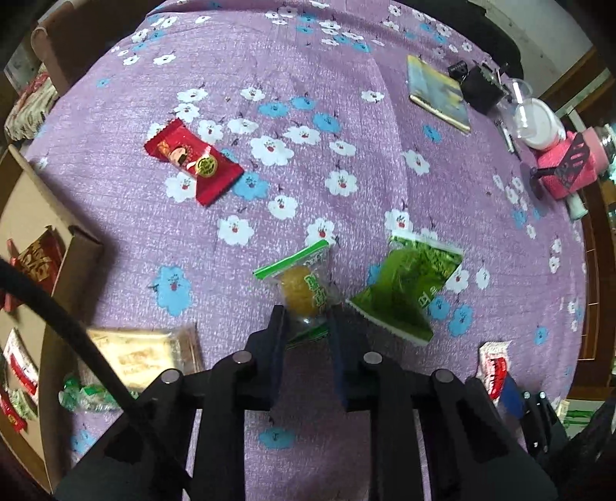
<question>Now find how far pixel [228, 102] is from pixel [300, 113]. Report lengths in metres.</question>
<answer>0.057 meters</answer>
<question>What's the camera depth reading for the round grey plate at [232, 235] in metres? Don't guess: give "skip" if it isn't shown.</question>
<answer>skip</answer>
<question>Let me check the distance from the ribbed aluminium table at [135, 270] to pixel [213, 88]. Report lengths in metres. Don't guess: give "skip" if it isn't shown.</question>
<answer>skip</answer>
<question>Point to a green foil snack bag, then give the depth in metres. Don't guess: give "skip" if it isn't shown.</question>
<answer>[407, 289], 0.108 meters</answer>
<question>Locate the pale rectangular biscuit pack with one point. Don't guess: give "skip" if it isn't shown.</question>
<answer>[142, 356]</answer>
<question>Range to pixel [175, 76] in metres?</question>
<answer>0.148 meters</answer>
